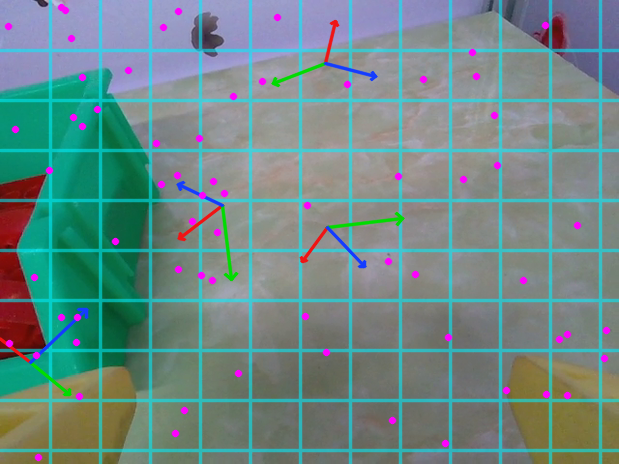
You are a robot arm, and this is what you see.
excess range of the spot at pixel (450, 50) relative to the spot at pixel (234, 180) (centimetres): 8
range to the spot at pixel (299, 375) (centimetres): 16
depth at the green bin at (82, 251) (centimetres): 14
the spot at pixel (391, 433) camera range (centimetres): 14
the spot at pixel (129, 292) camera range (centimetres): 18
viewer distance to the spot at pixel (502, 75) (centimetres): 30
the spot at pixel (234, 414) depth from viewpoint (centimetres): 16
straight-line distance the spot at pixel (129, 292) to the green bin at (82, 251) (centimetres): 4
